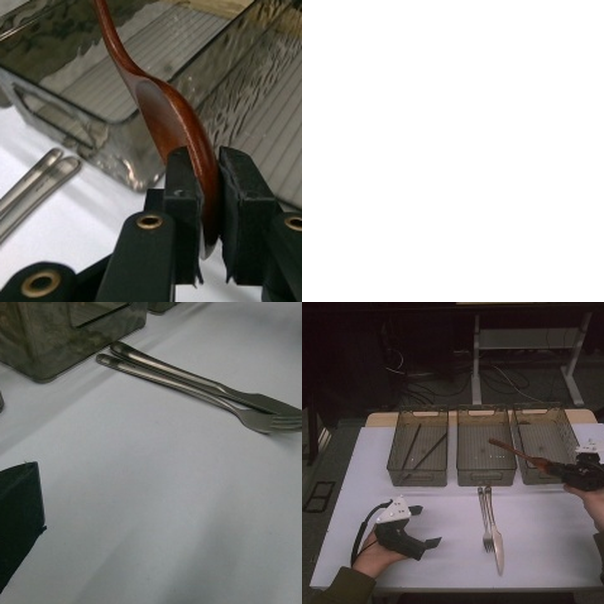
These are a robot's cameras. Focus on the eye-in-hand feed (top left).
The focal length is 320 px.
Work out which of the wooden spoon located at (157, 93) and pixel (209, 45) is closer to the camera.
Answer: wooden spoon located at (157, 93)
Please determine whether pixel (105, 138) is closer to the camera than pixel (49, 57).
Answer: Yes.
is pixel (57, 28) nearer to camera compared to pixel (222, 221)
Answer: No.
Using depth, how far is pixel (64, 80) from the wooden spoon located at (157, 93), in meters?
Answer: 0.221
